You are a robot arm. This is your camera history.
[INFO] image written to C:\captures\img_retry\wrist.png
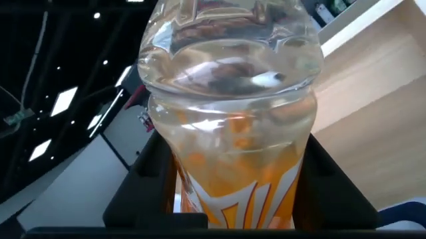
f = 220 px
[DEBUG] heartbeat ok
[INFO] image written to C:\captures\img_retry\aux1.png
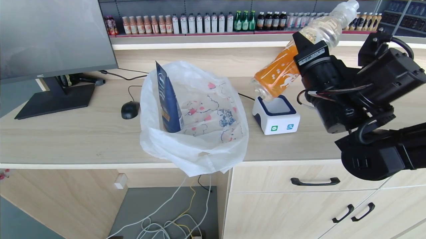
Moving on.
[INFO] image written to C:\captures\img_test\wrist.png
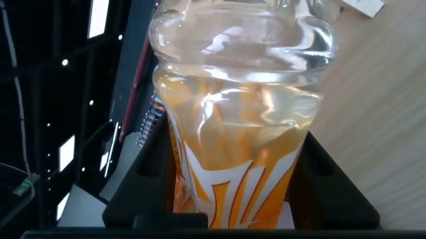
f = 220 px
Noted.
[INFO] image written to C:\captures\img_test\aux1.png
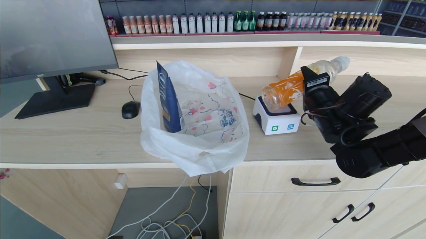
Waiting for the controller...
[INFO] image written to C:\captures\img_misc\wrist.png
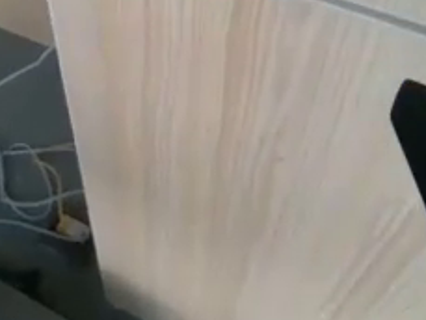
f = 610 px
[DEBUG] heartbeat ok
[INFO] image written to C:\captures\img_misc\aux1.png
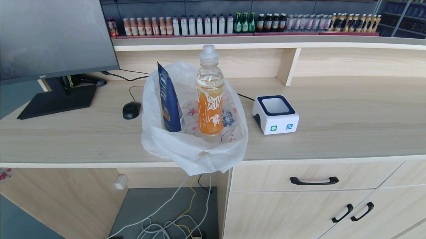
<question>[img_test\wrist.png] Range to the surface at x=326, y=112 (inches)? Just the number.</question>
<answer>11.7</answer>
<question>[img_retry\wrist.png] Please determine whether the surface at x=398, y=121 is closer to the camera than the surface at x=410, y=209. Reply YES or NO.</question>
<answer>NO</answer>
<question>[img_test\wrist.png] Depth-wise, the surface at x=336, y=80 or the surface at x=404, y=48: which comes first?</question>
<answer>surface at x=404, y=48</answer>
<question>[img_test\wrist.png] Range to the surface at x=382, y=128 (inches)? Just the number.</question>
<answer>7.8</answer>
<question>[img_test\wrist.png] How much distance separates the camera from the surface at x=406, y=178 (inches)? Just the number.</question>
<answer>6.2</answer>
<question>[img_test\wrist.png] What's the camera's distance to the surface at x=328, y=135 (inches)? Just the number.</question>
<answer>10.6</answer>
